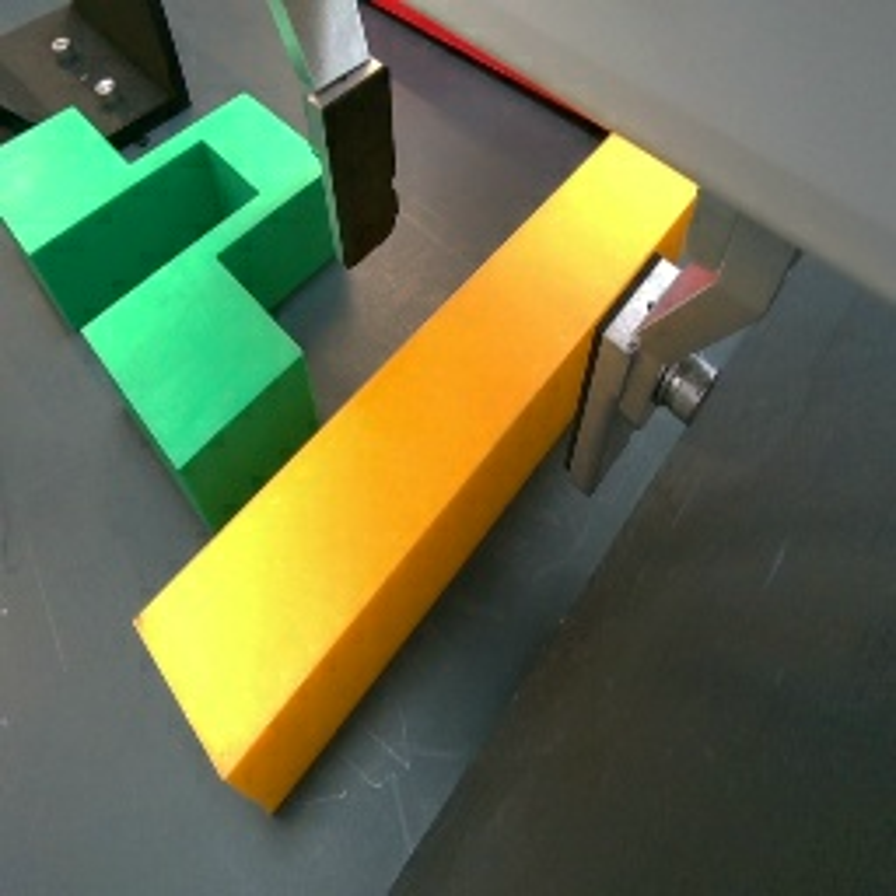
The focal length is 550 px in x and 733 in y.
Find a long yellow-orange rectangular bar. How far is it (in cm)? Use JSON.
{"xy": [271, 635], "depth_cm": 12.3}
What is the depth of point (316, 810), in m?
0.140
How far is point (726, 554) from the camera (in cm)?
12.8
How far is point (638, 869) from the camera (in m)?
0.092
